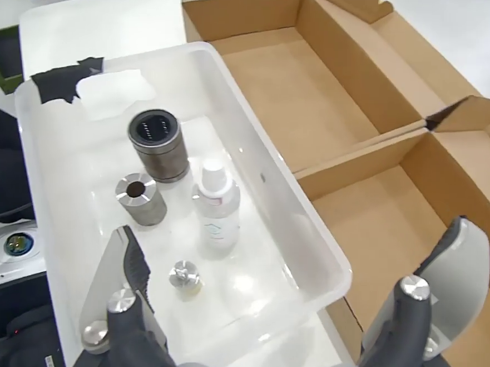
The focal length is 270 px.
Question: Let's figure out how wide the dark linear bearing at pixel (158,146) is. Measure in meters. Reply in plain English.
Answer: For the dark linear bearing at pixel (158,146), the width is 0.050 meters.

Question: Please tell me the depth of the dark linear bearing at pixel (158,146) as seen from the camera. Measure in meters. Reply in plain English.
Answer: The dark linear bearing at pixel (158,146) sits 0.258 meters from the camera.

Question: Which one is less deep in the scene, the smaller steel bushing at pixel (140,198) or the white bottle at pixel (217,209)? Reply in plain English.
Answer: Between the smaller steel bushing at pixel (140,198) and the white bottle at pixel (217,209), the one that comes first in depth is the white bottle.

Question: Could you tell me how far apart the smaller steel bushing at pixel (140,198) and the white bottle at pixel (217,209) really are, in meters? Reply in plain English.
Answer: The Euclidean distance from the smaller steel bushing at pixel (140,198) to the white bottle at pixel (217,209) measures 0.097 meters.

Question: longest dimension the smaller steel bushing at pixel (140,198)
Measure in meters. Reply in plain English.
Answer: The longest measurement of the smaller steel bushing at pixel (140,198) is around 0.058 meters.

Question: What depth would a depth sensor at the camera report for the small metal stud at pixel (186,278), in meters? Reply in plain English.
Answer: The distance between the camera and the small metal stud at pixel (186,278) comes out to 0.233 meters.

